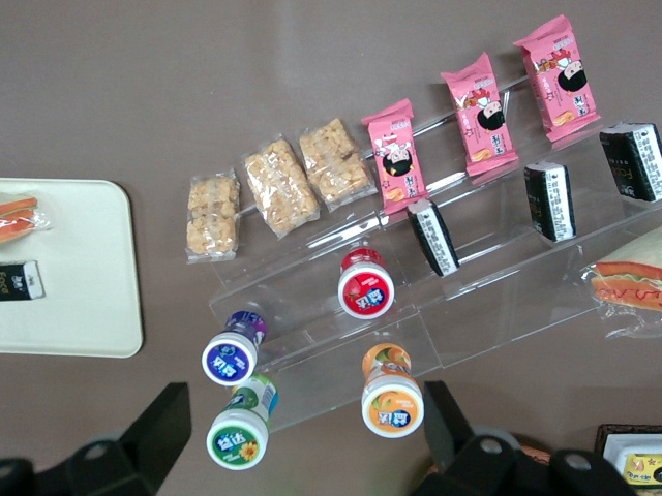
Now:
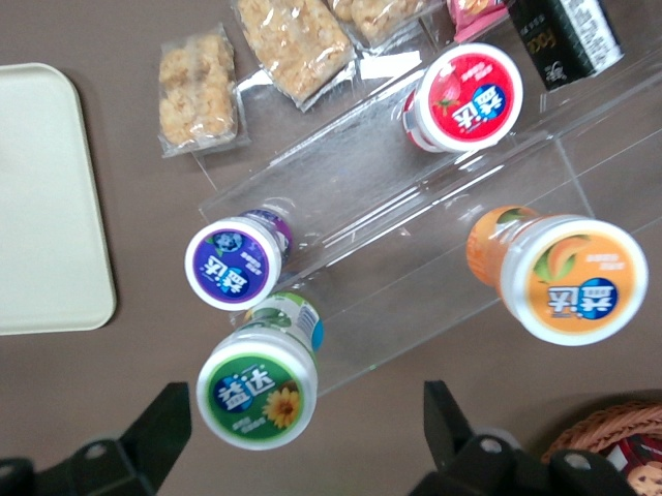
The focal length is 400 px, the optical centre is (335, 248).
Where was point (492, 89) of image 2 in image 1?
[377, 290]
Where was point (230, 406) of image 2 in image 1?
[222, 448]
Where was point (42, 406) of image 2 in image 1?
[83, 404]
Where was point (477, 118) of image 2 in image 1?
[368, 304]
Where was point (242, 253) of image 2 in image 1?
[235, 357]
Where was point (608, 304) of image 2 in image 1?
[405, 421]
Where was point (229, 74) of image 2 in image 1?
[235, 208]
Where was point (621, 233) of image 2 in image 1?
[413, 392]
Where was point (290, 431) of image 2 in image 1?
[251, 462]
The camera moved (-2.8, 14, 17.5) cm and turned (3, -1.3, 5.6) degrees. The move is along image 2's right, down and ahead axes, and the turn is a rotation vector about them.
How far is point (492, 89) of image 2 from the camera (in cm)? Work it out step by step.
Same point in image 1: (377, 290)
Lens distortion: small
Corrected for the turn = (377, 290) rotated by (-3, 1.3, -5.6) degrees = (391, 307)
Disparity in y = 307 - 89 = 218 px
Pixels from centre = 307 - 248 = 59 px
Depth = (focal length * move down - pixels from centre * move ahead) / disparity = (400 * 14 - 59 * 17.5) / 218 = (5600 - 1032.5) / 218 = 4567.5 / 218 = 21.0 cm
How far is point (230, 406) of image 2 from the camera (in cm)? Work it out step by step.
Same point in image 1: (222, 448)
Lens distortion: small
Corrected for the turn = (222, 448) rotated by (-3, 1.3, -5.6) degrees = (250, 484)
Disparity in y = 484 - 406 = 78 px
Pixels from centre = 484 - 248 = 236 px
Depth = (focal length * move down - pixels from centre * move ahead) / disparity = (400 * 14 - 236 * 17.5) / 78 = (5600 - 4130) / 78 = 1470 / 78 = 18.8 cm
